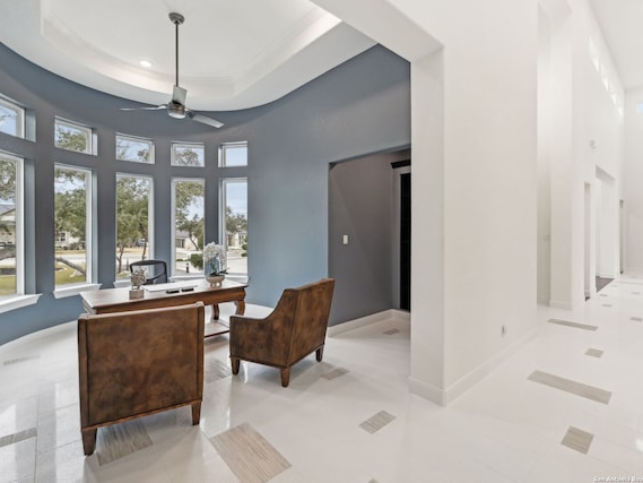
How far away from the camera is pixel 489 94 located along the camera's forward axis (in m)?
2.96

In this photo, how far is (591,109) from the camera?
6043 mm

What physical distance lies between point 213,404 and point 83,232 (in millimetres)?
4032

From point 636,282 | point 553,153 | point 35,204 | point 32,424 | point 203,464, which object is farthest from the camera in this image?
point 636,282

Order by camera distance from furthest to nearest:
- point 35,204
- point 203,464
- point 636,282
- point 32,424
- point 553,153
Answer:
point 636,282 → point 553,153 → point 35,204 → point 32,424 → point 203,464

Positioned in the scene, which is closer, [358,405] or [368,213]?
[358,405]

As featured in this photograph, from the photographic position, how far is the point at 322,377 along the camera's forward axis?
3.00 meters

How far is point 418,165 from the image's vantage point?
2586 mm

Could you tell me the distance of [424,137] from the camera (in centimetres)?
253

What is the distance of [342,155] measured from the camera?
403 cm

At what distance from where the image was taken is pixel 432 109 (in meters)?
2.48

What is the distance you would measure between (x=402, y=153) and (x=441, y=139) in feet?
8.26

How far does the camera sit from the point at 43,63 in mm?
4227

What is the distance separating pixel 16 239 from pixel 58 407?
285cm

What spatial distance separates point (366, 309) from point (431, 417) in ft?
7.79

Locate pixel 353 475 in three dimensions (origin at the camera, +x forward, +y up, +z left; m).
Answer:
(1.78, -1.29, -0.18)

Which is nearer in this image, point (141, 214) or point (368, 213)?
point (368, 213)

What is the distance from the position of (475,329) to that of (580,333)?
7.84 feet

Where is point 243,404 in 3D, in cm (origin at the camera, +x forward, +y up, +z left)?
(256, -128, 61)

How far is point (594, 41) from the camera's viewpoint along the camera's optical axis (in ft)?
20.3

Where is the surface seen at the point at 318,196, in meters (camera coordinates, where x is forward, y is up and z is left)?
(4.39, 0.61, 0.04)

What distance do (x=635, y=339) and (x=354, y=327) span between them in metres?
3.35

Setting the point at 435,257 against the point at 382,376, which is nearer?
the point at 435,257
